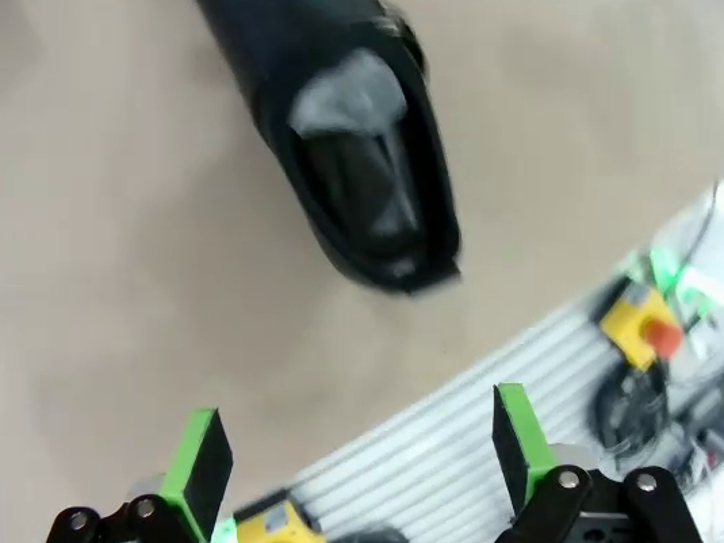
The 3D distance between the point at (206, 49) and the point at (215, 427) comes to 205mm.
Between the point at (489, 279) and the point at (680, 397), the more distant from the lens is the point at (680, 397).
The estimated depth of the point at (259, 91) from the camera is 185mm.
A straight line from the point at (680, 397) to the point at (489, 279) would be 548mm long.
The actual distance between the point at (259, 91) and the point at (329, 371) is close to 199mm.
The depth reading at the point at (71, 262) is 259mm.
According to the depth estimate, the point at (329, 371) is 326mm from the camera.
